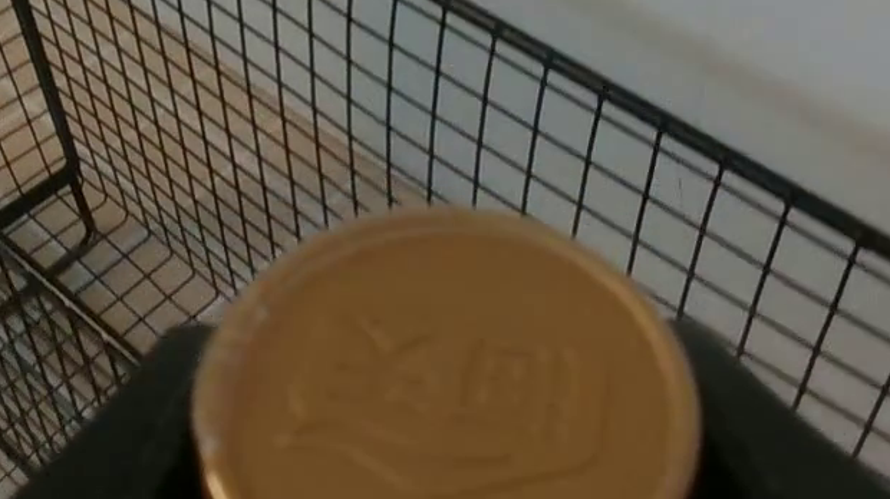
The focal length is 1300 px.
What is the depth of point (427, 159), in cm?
51.4
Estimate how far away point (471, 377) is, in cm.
8.7
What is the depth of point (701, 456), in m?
0.091
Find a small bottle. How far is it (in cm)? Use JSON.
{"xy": [448, 400], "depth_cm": 8.5}
